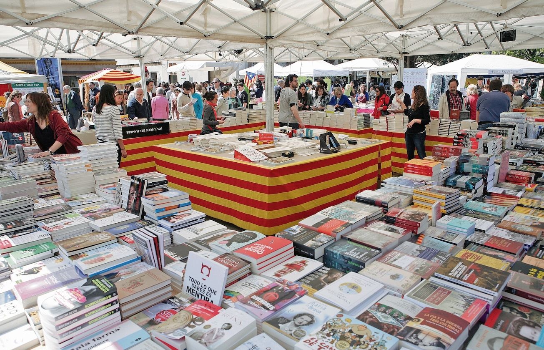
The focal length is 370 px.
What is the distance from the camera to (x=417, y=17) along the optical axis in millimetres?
4367

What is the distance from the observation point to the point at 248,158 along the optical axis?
3.73 meters

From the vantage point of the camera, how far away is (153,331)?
1.49 meters

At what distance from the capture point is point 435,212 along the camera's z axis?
8.54 feet

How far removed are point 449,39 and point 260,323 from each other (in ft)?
26.4

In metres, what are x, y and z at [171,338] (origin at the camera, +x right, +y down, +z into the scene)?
(-0.39, 0.63, 1.42)

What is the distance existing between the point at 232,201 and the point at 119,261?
2.03m

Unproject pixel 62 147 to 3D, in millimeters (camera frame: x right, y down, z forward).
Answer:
(-2178, -282, 3824)

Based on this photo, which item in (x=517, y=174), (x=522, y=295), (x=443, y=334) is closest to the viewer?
(x=443, y=334)

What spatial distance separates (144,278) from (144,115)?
647 cm

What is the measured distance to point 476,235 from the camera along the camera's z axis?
93.2 inches

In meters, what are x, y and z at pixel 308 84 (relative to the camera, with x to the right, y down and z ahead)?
(1.49, -3.72, 15.14)

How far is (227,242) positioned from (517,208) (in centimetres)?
227

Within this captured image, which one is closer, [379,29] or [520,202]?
[520,202]

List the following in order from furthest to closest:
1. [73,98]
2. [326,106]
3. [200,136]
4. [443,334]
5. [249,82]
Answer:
1. [249,82]
2. [73,98]
3. [326,106]
4. [200,136]
5. [443,334]

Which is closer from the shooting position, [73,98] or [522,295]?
[522,295]

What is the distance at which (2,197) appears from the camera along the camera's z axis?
2699mm

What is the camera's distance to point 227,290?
1.78 m

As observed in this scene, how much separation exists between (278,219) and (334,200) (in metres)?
0.87

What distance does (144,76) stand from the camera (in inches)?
332

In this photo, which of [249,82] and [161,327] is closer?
[161,327]

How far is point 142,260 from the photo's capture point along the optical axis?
2.09m

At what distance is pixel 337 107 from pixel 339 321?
6.93 meters
